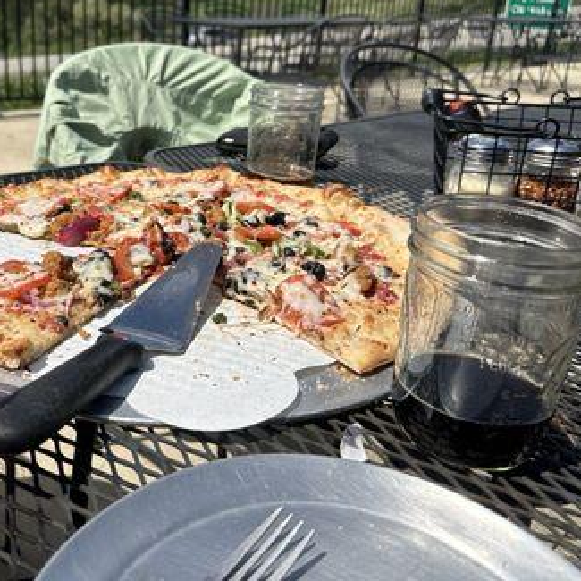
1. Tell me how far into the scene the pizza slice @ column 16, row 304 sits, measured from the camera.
About 59.8 cm.
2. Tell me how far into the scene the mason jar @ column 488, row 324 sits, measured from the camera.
About 48.0 cm.
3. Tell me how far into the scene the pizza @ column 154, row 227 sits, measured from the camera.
About 69.8 cm.
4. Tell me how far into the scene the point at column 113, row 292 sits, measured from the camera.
About 61.7 cm.
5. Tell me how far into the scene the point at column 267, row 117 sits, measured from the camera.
About 84.8 cm.
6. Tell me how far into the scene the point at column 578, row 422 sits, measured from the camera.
About 50.5 cm.
